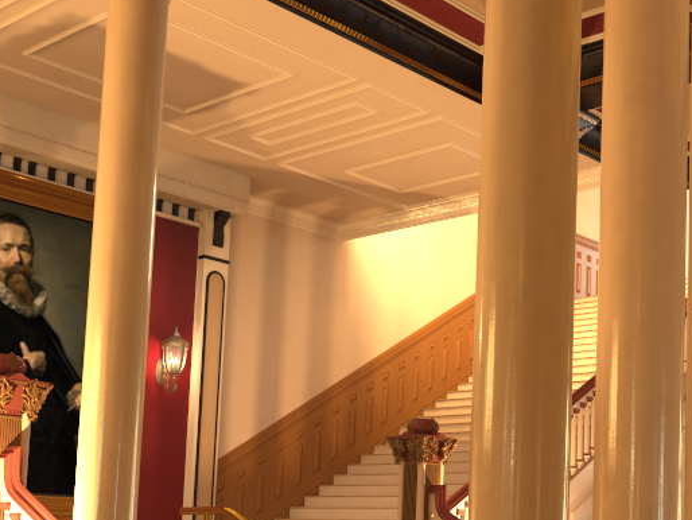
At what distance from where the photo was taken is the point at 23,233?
468 inches

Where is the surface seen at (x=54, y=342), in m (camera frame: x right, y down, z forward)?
(-2.95, 0.85, 11.95)

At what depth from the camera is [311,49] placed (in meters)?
10.3

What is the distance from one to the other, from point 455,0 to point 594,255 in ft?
39.0

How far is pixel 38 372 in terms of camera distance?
38.6 feet

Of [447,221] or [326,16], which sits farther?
[447,221]

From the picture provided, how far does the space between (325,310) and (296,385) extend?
113 cm

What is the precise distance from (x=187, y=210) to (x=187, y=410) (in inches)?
89.6

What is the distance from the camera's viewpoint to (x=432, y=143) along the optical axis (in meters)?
12.5

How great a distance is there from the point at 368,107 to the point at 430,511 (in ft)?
12.9

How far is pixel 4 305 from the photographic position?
457 inches

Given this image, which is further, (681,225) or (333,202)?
(333,202)

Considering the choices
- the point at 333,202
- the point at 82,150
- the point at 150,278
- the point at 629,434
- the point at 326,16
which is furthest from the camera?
the point at 333,202

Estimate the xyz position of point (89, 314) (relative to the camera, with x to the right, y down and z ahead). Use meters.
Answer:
(-1.45, 0.32, 6.70)

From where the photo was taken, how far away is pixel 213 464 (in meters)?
13.1

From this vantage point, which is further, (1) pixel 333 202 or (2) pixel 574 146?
(1) pixel 333 202

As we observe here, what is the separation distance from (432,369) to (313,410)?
2528 mm

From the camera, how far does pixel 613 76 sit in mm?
4960

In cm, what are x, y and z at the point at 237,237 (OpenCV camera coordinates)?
(-131, -25, 1433)

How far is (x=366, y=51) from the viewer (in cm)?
1031

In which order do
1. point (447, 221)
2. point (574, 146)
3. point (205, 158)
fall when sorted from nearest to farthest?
1. point (574, 146)
2. point (205, 158)
3. point (447, 221)

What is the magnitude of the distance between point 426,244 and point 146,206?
10.4 metres

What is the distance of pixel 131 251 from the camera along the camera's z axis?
22.1ft
